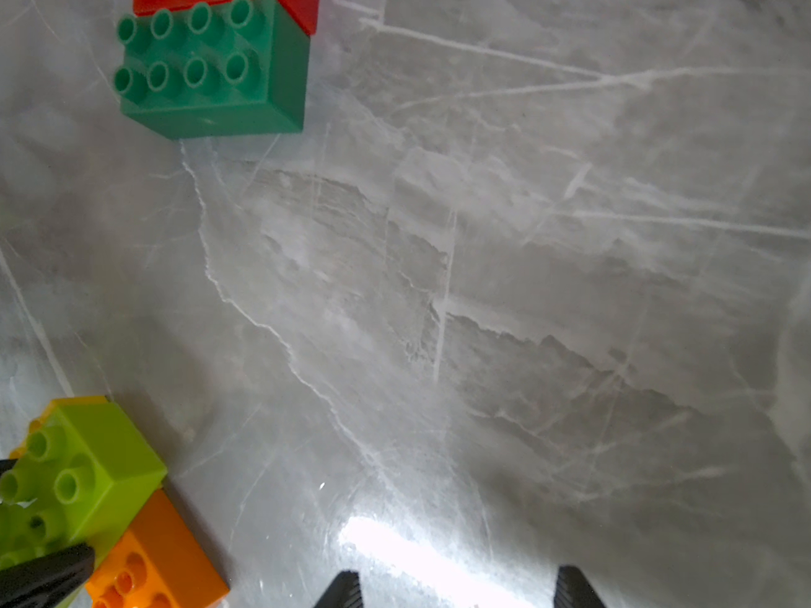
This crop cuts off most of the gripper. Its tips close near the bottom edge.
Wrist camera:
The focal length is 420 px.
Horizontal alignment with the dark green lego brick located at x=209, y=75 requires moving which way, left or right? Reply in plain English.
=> It's left for the dark green lego brick located at x=209, y=75.
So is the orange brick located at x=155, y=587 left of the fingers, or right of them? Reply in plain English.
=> From what I can see, left.
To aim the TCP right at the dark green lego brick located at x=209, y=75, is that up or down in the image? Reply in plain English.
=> Looks like up.
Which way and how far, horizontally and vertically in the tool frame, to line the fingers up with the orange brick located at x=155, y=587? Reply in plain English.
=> In the tool frame, pointing the fingers straight at the orange brick located at x=155, y=587 calls for a shift of 3.9 inches to the left and 1.6 inches down.
